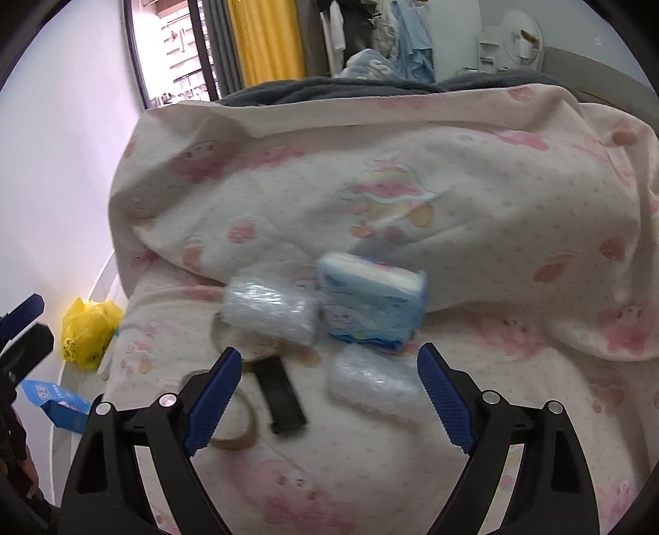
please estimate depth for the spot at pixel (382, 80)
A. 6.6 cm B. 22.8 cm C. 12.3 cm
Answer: B
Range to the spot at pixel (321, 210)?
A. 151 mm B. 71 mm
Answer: A
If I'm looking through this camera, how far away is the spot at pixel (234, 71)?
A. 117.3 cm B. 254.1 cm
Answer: A
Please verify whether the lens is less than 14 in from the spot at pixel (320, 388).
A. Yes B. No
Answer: A
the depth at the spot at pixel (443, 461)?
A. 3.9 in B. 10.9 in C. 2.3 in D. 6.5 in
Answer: A
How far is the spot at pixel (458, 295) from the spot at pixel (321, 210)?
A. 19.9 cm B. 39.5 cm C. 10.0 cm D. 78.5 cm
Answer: C
